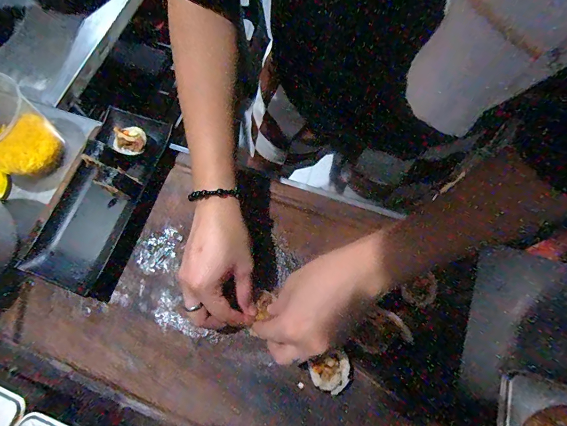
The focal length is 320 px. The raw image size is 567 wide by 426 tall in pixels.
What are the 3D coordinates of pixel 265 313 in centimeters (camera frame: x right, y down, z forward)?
(-1.9, 10.6, 33.7)

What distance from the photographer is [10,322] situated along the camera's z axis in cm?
32.9

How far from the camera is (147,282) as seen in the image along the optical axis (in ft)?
1.20

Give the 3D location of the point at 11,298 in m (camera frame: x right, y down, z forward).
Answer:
(-0.298, 0.095, 0.333)

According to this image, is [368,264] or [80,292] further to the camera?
[80,292]

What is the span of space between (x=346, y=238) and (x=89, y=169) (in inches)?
12.52

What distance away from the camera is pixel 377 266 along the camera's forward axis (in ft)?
0.87

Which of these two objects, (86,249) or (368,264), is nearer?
(368,264)

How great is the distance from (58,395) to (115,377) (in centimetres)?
5.8

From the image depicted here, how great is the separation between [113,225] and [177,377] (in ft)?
0.63

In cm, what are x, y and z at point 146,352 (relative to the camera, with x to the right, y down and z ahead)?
(-15.1, 15.4, 34.4)

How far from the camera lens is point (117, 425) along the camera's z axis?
31.5cm

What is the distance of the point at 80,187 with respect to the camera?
0.37m

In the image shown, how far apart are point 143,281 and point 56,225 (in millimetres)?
121

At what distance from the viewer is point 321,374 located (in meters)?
0.32

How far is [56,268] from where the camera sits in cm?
35.3

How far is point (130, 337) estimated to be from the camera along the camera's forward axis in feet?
1.15

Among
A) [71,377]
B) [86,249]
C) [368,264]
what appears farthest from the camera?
[86,249]

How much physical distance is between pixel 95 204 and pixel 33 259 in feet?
0.29

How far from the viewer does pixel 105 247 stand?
1.228ft

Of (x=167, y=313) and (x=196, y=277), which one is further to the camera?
(x=167, y=313)

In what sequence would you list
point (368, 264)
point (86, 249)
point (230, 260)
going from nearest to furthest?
1. point (368, 264)
2. point (230, 260)
3. point (86, 249)

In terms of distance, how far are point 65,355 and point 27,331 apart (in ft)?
0.16
